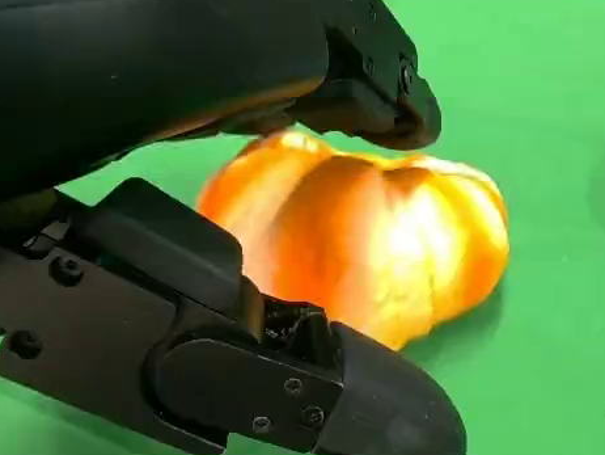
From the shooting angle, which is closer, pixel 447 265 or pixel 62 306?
pixel 62 306

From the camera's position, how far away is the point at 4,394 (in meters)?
0.163

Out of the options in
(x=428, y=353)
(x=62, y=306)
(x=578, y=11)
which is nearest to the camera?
(x=62, y=306)

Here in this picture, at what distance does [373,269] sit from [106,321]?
7.5 cm

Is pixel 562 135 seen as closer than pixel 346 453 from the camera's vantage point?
No

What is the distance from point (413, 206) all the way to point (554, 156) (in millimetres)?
143

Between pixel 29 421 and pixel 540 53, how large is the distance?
1.166 ft

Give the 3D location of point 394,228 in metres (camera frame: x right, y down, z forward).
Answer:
(0.025, 0.000, 0.140)

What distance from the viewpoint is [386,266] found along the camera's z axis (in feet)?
0.450

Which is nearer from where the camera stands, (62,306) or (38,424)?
(62,306)

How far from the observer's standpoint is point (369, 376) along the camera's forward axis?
88 mm

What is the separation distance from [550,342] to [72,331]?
0.147m

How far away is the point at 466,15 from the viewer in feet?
1.323

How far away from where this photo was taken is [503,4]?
0.420 meters

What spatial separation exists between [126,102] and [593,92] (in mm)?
314

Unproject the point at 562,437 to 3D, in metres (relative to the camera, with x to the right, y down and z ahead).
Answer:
(0.074, 0.060, 0.142)

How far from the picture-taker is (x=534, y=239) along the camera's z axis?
20.4 cm

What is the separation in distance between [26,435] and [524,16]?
0.425m

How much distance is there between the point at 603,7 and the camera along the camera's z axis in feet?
1.345

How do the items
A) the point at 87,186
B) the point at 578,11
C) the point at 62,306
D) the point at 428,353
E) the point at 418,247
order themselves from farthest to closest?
1. the point at 578,11
2. the point at 87,186
3. the point at 428,353
4. the point at 418,247
5. the point at 62,306

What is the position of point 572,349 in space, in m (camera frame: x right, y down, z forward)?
(0.089, 0.040, 0.164)

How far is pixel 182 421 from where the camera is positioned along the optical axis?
8.7 cm

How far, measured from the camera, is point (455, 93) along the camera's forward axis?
302 millimetres
